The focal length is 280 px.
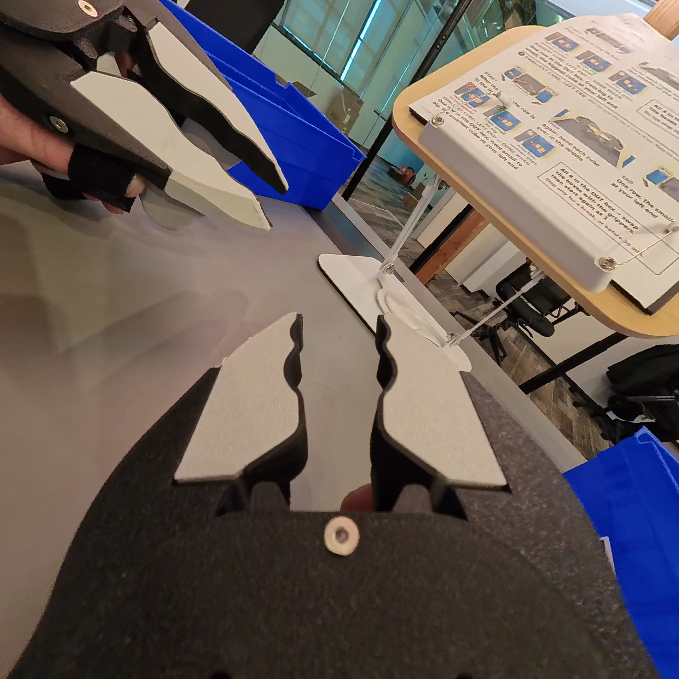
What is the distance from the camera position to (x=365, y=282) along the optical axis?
382 millimetres

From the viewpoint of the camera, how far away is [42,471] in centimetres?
11.0

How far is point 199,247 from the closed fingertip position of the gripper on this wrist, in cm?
17.2

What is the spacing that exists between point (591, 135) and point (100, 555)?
0.43 metres

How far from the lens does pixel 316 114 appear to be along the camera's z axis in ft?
1.50

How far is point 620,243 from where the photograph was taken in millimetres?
236

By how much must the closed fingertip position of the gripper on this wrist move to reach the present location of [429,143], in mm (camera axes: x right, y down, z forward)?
(87, -180, 134)

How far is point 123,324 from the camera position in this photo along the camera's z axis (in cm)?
16.5

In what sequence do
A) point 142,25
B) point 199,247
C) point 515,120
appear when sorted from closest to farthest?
point 142,25
point 199,247
point 515,120

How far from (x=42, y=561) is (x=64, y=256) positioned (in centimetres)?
15.9

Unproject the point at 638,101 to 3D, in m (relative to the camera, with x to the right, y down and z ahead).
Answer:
(0.300, -0.239, 0.286)

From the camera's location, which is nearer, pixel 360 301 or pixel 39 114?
pixel 39 114

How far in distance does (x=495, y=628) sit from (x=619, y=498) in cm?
30.7

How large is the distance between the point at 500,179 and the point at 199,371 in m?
0.28

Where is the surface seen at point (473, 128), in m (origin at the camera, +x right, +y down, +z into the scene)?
(0.132, -0.208, 0.280)

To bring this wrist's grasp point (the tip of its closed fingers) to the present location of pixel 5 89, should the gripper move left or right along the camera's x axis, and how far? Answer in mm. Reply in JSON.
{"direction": "left", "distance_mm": 123}

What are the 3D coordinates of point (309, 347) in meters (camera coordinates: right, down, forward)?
(-0.025, 0.007, 0.242)

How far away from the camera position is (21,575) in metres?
0.09

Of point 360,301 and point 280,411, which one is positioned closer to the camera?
point 280,411

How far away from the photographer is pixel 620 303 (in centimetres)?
22.6

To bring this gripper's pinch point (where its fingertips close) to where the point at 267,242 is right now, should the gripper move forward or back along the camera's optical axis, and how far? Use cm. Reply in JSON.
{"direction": "forward", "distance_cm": 17.1}

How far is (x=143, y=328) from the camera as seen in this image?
170mm

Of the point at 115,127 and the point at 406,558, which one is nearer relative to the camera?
the point at 406,558

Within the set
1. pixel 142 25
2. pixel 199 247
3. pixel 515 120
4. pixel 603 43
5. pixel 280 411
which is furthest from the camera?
pixel 603 43

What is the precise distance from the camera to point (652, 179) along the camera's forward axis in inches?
10.12

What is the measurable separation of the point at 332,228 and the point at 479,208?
0.793 ft

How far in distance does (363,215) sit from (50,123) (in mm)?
3519
